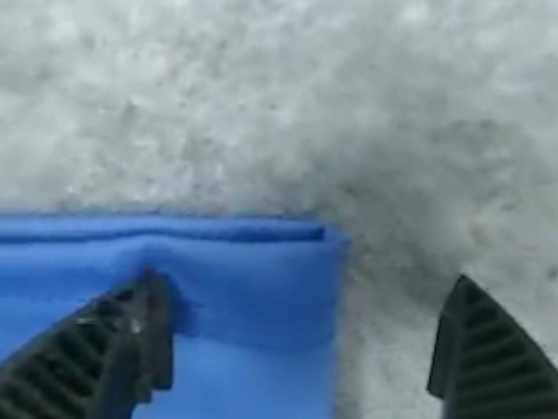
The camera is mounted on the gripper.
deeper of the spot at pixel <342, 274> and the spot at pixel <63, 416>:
The spot at pixel <342, 274>.
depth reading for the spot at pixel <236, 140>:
11.1 centimeters.
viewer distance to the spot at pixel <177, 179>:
11.5 centimeters.
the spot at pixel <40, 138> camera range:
11.1 centimeters.
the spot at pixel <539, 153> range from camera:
11.2 centimeters.
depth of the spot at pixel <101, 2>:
10.0 centimeters.
